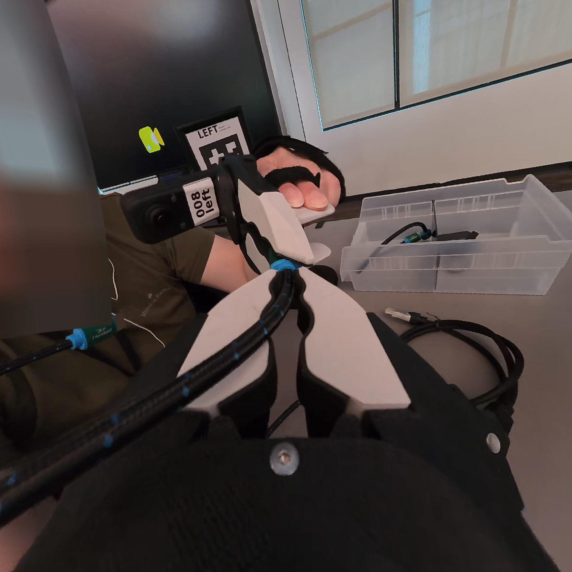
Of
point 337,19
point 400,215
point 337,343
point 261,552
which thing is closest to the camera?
point 261,552

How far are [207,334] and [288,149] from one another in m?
0.189

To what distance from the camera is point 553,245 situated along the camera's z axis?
29.4 cm

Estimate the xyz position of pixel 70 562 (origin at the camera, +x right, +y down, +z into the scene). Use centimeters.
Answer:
(-3.3, 4.3, 3.9)

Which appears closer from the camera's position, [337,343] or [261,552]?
[261,552]

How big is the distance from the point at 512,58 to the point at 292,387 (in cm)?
299.3

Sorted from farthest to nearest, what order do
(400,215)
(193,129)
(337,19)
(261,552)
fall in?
(337,19)
(193,129)
(400,215)
(261,552)

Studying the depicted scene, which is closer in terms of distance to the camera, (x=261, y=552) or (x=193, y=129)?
(x=261, y=552)

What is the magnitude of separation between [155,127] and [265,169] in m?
1.751

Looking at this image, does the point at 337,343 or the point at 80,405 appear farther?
the point at 80,405

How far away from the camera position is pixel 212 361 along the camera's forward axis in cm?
6.9

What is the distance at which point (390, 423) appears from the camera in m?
0.060

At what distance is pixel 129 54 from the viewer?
4.315ft

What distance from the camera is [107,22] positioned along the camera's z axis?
1.258 metres

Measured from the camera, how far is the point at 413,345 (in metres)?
0.341

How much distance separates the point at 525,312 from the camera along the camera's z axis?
0.332 meters

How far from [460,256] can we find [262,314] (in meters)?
0.359

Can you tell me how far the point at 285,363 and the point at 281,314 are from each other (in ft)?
0.982

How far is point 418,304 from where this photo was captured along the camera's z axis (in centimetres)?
39.6

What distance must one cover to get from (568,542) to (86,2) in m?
2.230

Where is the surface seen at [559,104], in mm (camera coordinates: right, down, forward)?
(2125, -1406, 1910)

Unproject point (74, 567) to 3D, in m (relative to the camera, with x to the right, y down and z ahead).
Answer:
(-0.032, 0.043, 0.038)

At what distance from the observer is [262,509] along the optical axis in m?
0.044
